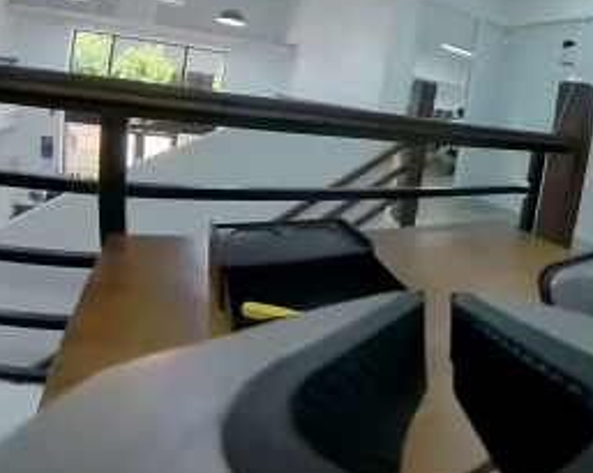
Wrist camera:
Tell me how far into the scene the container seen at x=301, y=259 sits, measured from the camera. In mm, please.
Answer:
Roughly 545 mm.
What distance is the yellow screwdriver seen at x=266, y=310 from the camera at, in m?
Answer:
Its depth is about 0.502 m.
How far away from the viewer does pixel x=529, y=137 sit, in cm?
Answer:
109.2 cm from the camera.
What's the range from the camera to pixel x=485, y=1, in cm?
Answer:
It's roughly 295.4 cm from the lens.
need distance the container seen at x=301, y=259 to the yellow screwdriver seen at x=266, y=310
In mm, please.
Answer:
Estimated: 90 mm.
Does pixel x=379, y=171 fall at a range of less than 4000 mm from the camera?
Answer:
Yes.
